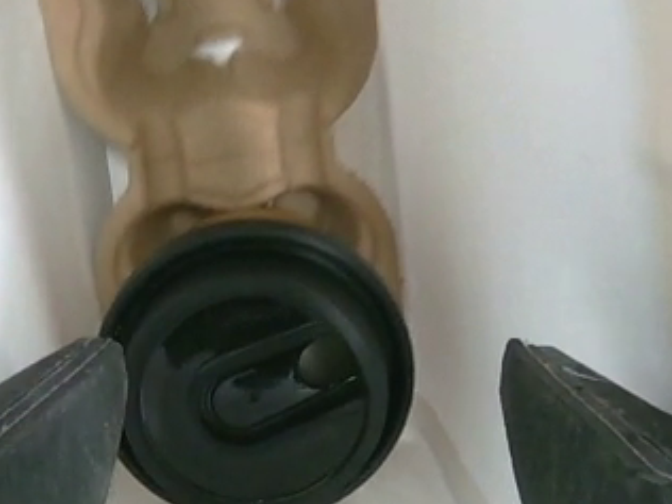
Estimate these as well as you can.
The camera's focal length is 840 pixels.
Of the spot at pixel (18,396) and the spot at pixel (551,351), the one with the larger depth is the spot at pixel (551,351).
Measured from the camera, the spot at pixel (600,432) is 103 millimeters away.
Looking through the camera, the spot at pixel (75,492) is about 123 millimeters away.
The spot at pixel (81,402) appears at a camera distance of 125 millimeters.
